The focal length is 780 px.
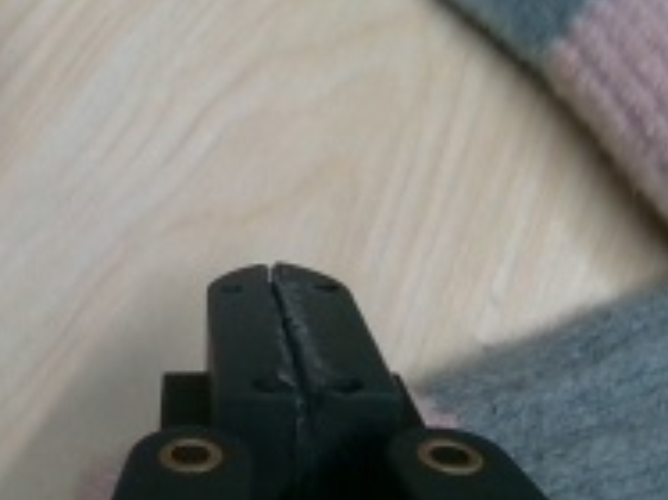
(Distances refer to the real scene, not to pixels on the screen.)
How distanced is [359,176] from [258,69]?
28mm

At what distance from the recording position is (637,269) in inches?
5.79

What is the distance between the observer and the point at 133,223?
12.9cm

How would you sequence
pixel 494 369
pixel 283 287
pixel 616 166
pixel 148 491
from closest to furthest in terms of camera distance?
pixel 148 491 → pixel 283 287 → pixel 494 369 → pixel 616 166

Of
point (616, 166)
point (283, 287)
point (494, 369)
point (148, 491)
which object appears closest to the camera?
point (148, 491)

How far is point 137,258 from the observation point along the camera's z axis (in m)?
0.127

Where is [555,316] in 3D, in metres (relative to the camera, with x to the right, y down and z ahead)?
(0.037, 0.011, 0.140)

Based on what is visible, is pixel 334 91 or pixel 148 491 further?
pixel 334 91

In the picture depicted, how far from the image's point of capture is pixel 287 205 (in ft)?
0.450

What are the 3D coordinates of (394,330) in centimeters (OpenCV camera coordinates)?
(1.0, 1.3, 13.2)

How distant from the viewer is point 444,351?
0.436 ft

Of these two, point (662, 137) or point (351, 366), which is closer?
point (351, 366)

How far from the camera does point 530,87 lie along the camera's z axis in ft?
0.521

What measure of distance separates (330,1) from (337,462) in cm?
10.6

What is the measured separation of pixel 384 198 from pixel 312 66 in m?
0.030

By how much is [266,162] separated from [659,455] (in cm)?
7.9

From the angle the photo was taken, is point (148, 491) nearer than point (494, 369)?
Yes

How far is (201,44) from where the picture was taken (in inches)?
5.78

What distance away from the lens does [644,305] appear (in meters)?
0.140

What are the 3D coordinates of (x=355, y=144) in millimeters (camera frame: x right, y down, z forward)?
(3, -19, 145)

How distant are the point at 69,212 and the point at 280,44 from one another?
5.3cm

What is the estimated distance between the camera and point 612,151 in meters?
0.148
